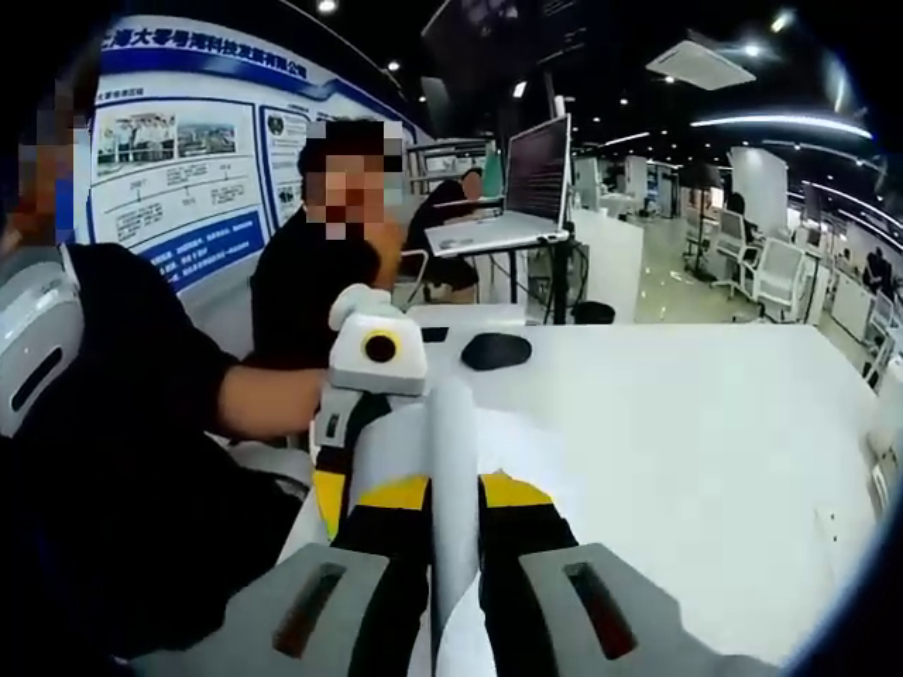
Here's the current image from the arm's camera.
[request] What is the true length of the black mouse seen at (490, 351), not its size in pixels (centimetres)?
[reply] 9.9 cm
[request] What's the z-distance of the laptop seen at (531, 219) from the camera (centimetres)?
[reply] 61.6 cm
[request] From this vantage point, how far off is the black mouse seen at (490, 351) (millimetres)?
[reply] 422 mm
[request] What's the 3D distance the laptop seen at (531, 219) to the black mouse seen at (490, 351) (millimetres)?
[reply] 372 mm
